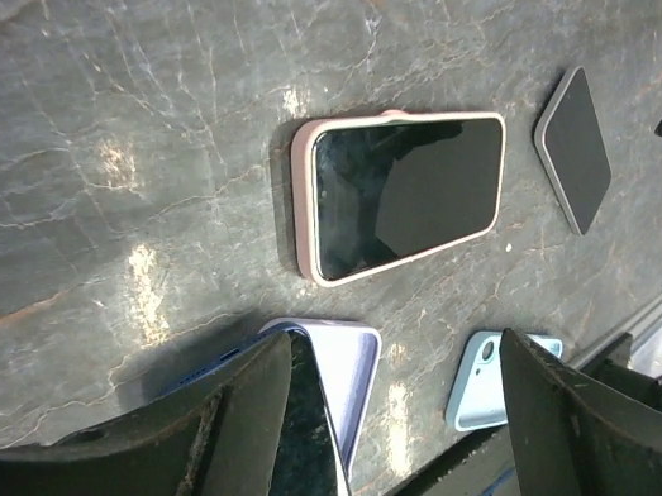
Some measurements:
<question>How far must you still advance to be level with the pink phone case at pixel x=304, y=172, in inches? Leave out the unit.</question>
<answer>3.3</answer>
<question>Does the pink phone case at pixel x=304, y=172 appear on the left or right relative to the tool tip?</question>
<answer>left</answer>
